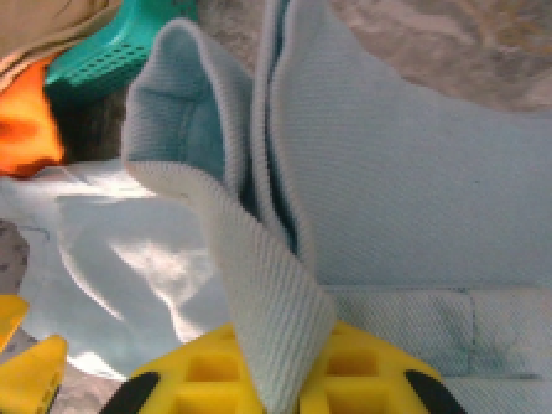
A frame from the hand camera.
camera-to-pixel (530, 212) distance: 17.0 centimeters.
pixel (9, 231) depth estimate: 48.6 centimeters.
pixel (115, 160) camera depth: 29.8 centimeters.
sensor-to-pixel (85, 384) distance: 41.6 centimeters.
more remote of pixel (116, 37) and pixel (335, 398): Pixel (116, 37).
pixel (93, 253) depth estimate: 34.2 centimeters.
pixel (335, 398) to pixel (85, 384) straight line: 47.5 centimeters.
